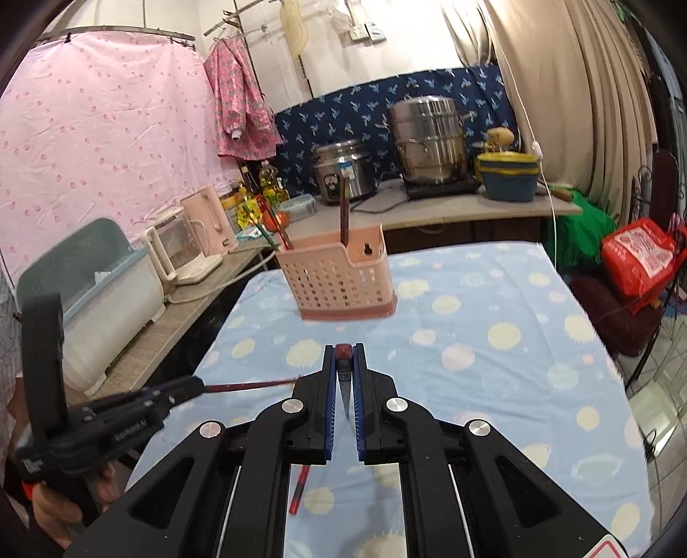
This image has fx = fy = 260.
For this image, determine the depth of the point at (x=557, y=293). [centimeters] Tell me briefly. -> The point at (x=557, y=293) has a depth from the camera of 36.7 centimeters.
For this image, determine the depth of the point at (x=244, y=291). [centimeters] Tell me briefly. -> The point at (x=244, y=291) has a depth from the camera of 68.6 centimeters.
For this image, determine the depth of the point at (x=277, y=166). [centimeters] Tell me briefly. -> The point at (x=277, y=166) has a depth from the camera of 134.9 centimeters.
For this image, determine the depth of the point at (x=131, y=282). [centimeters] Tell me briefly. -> The point at (x=131, y=282) has a depth from the camera of 47.3 centimeters.
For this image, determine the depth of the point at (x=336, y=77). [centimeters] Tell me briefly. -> The point at (x=336, y=77) has a depth from the camera of 107.1 centimeters.
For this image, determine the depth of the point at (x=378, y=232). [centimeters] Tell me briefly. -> The point at (x=378, y=232) has a depth from the camera of 43.8 centimeters.
